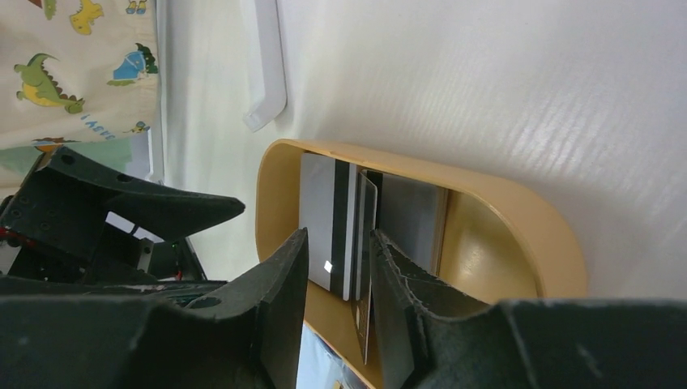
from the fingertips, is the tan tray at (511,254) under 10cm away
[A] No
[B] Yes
B

